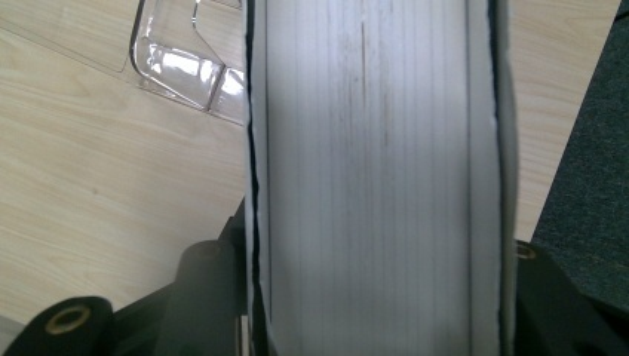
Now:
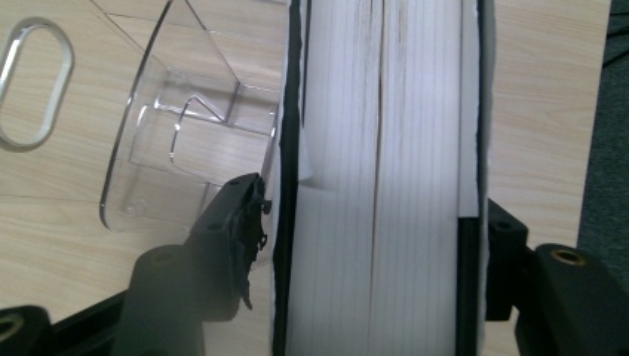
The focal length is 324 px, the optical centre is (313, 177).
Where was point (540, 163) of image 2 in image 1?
[547, 70]
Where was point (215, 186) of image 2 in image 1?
[229, 69]
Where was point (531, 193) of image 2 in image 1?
[533, 98]
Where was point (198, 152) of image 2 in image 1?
[215, 34]
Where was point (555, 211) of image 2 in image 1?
[552, 117]
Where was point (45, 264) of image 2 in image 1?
[67, 133]
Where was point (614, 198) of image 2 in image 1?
[610, 151]
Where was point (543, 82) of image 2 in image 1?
out of view
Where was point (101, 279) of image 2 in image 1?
[120, 150]
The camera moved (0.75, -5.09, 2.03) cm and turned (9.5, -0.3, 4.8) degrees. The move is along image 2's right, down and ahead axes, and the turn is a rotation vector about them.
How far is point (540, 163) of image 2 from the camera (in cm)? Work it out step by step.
In image 1: (547, 70)
Lens distortion: small
Corrected for the turn = (547, 70) rotated by (-9.5, 0.3, -4.8) degrees = (532, 108)
Parallax in y = 108 - 163 = -55 px
Pixels from centre = 108 - 177 = -69 px
Depth = (focal length * move down - pixels from centre * move ahead) / parallax = (324 * (-5.09) - (-69) * 2.03) / (-55) = (-1649.16 - (-140.07)) / (-55) = -1509.09 / (-55) = 27.4 cm
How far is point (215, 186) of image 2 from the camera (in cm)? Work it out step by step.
In image 1: (229, 69)
Lens distortion: small
Corrected for the turn = (229, 69) rotated by (-9.5, 0.3, -4.8) degrees = (228, 133)
Parallax in y = 133 - 186 = -53 px
Pixels from centre = 133 - 177 = -44 px
Depth = (focal length * move down - pixels from centre * move ahead) / parallax = (324 * (-5.09) - (-44) * 2.03) / (-53) = (-1649.16 - (-89.32)) / (-53) = -1559.84 / (-53) = 29.4 cm
